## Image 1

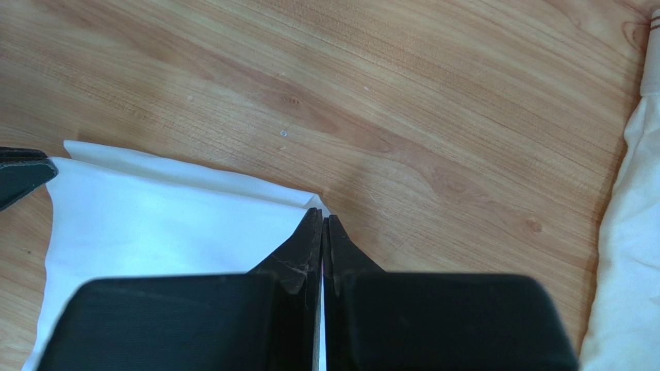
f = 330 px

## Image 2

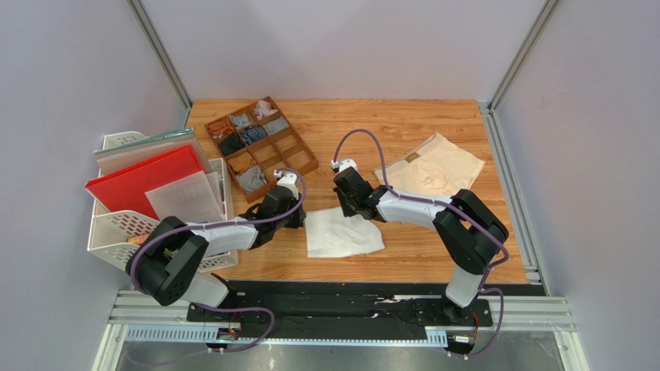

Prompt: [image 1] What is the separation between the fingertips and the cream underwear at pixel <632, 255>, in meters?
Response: 0.150

